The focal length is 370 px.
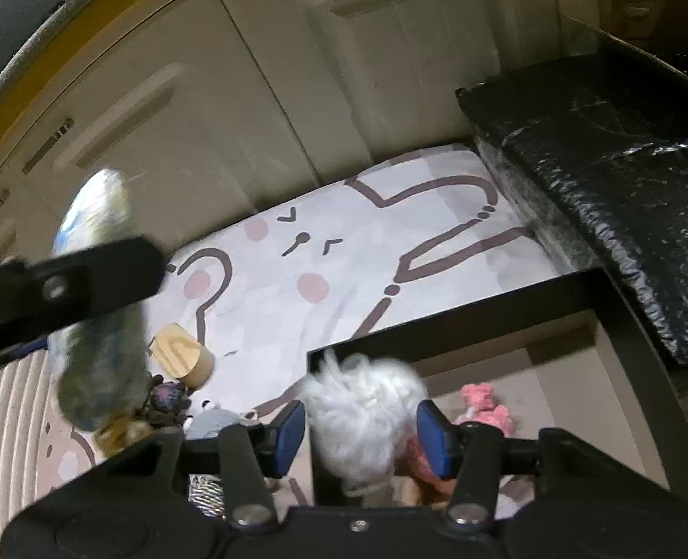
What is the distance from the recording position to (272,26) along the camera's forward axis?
0.30 meters

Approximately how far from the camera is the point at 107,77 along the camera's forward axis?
297 mm

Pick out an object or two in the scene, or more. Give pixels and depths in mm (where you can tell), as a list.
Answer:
- black-rimmed box [618,339]: 183 mm
- fluffy white pom-pom toy [365,414]
- black textured case [628,171]: 203 mm
- wooden cylinder [182,352]: 339 mm

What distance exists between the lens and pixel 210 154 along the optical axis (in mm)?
404

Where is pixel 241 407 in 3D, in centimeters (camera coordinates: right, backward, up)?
(-9.1, -29.8, -10.9)

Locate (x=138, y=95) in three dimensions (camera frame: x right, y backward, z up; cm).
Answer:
(-22.7, -32.6, 20.8)

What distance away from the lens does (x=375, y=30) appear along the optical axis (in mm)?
320

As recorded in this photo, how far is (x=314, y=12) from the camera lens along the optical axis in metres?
0.30

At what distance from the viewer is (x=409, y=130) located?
41.8 cm

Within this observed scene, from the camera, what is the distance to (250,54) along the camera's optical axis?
0.32 m

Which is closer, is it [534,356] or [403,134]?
[534,356]

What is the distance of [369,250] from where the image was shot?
36.1 centimetres

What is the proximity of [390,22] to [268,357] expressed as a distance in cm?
35.7

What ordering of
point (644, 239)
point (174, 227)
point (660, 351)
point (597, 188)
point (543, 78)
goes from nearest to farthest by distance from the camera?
point (660, 351)
point (644, 239)
point (597, 188)
point (543, 78)
point (174, 227)

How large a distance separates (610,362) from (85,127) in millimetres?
557

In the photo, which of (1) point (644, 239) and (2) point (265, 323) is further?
(2) point (265, 323)

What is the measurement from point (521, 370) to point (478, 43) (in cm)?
34.9

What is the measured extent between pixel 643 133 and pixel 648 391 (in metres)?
0.21
